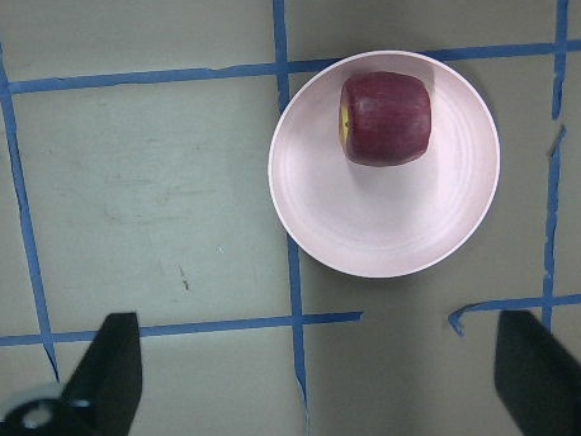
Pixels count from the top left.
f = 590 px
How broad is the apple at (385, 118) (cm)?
About 7.2 centimetres
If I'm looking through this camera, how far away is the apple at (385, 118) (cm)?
About 44.0 centimetres
